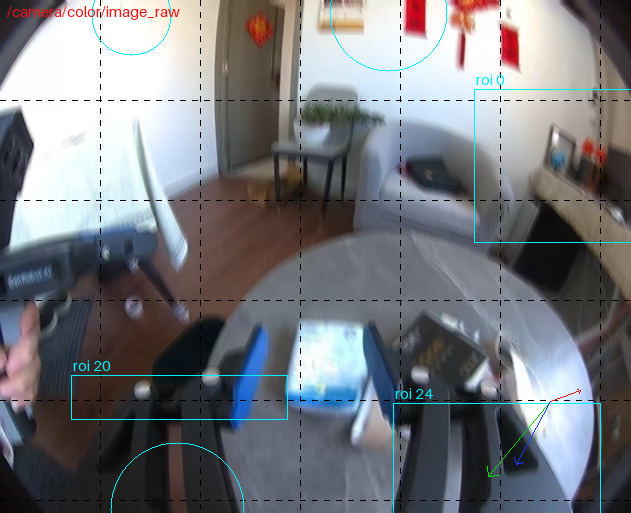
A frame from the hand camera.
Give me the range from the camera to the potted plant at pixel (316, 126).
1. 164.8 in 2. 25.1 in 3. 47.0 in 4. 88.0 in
3.
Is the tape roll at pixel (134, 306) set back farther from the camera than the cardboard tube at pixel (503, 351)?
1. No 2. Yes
2.
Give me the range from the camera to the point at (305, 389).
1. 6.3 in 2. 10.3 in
1.
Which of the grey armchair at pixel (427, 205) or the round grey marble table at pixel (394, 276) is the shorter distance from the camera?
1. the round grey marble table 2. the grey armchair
1.
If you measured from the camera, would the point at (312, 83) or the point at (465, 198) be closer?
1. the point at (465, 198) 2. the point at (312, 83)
1.
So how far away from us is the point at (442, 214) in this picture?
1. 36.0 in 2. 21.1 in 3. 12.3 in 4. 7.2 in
1.
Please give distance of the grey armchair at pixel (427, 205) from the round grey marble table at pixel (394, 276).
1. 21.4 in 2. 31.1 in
2.
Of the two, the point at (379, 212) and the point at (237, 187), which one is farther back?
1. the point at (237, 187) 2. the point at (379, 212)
1.
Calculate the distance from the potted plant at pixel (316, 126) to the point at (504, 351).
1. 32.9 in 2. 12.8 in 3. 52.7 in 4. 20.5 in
3.
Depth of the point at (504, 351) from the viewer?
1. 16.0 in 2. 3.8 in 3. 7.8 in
3.
